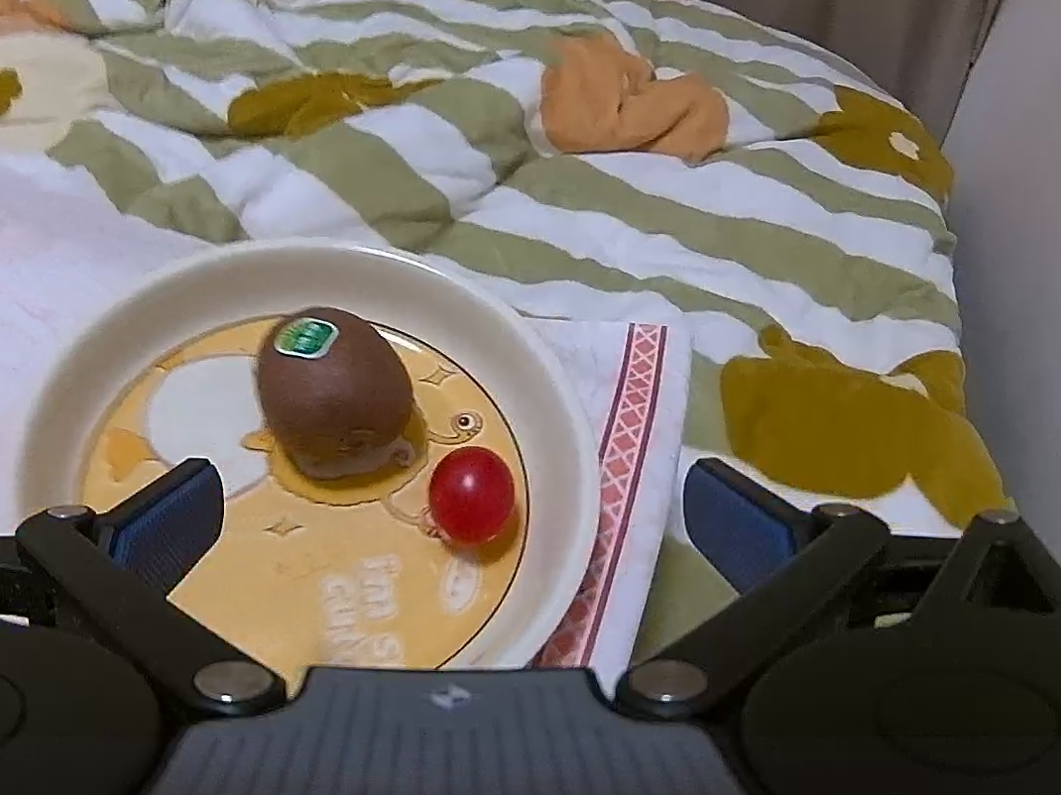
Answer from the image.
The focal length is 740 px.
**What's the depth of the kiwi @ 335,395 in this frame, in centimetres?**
23.7

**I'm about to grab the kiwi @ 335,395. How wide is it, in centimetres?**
5.0

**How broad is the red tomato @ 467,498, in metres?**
0.028

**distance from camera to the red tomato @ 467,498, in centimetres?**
23.0

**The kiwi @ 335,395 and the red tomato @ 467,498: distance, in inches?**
2.1

